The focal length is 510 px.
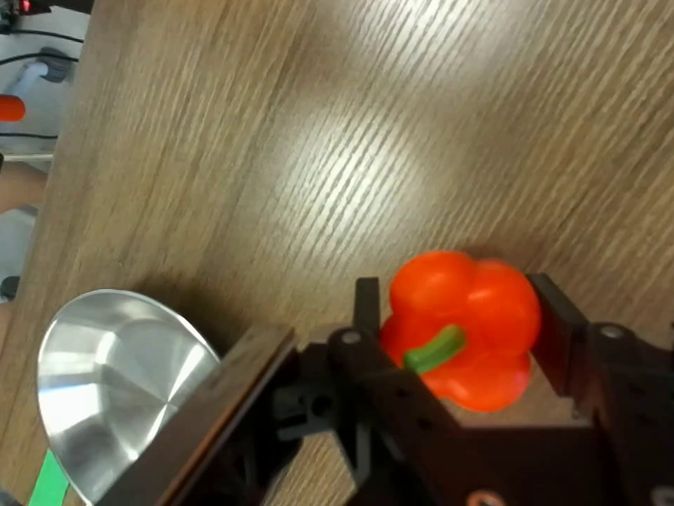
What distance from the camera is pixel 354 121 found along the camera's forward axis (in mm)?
213

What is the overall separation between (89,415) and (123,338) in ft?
0.178

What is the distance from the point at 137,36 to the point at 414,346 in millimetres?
199

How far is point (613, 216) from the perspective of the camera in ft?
0.589

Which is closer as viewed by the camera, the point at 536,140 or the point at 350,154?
the point at 536,140

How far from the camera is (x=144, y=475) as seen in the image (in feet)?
0.277

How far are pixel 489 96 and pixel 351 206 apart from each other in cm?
7.1

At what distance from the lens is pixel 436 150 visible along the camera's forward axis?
20.1 centimetres

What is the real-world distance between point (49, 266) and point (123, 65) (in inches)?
4.97

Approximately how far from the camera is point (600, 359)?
0.372 ft

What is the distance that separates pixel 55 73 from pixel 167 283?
3.445 feet

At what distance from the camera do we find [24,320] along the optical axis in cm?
32.3

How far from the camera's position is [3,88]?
3.800 feet

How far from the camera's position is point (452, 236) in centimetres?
20.5

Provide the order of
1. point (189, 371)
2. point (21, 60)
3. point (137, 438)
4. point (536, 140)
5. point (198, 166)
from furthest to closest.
1. point (21, 60)
2. point (137, 438)
3. point (189, 371)
4. point (198, 166)
5. point (536, 140)

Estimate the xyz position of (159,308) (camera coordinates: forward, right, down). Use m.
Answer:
(0.249, -0.083, 0.026)

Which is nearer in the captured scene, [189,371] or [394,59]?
[394,59]

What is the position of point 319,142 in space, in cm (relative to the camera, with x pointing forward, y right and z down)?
(22.1, -0.7, -4.7)

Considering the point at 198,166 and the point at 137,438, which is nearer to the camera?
the point at 198,166

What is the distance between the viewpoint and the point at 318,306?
23.8 centimetres

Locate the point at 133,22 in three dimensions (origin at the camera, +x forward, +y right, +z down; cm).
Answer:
(24.9, -9.5, -10.8)

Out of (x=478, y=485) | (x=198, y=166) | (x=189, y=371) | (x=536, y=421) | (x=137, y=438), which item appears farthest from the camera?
(x=137, y=438)

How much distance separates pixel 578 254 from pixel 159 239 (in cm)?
19.8
